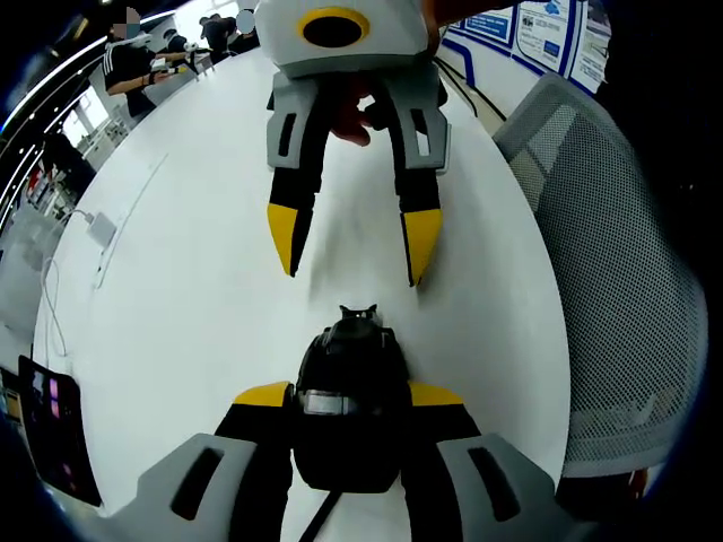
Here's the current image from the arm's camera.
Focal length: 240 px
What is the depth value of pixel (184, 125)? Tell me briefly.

The z-distance from the camera to pixel (184, 125) is 0.383 meters.

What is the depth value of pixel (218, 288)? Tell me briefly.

The z-distance from the camera to pixel (218, 288) is 0.189 meters.

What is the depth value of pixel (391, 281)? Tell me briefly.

The z-distance from the camera to pixel (391, 281) is 0.190 meters.

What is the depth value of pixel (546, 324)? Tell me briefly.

The z-distance from the camera to pixel (546, 324) is 0.165 meters.

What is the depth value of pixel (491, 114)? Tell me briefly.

The z-distance from the camera to pixel (491, 114) is 1.631 meters.

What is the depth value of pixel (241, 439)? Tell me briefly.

The z-distance from the camera to pixel (241, 439) is 0.059 meters.

